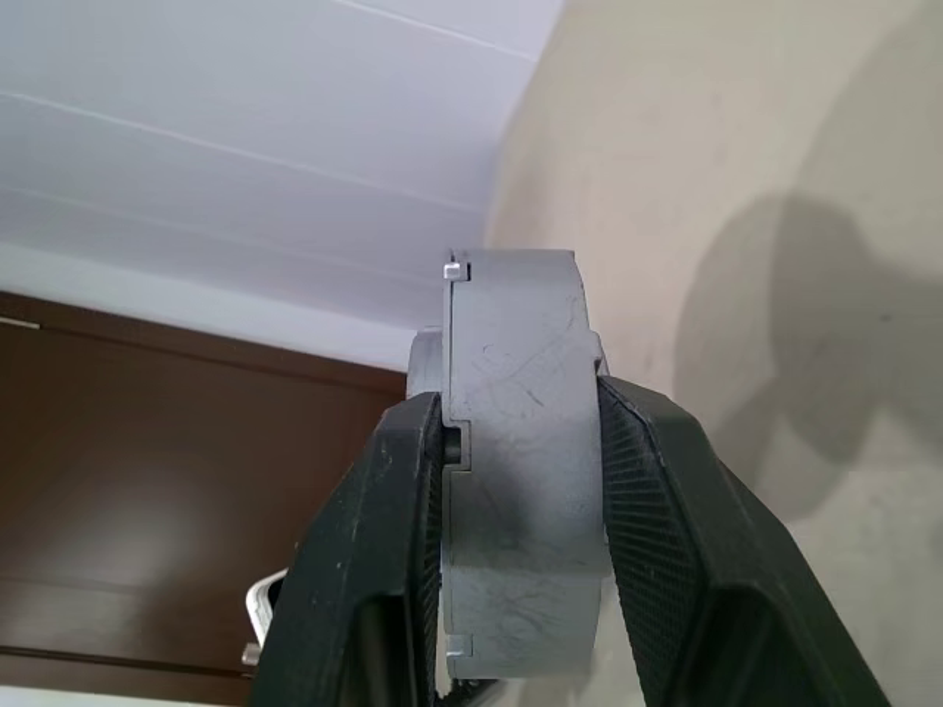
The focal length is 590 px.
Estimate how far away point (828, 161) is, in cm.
16.7
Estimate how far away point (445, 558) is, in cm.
8.8
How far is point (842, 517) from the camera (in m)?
0.14
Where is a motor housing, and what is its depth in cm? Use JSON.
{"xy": [523, 473], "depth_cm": 8.8}
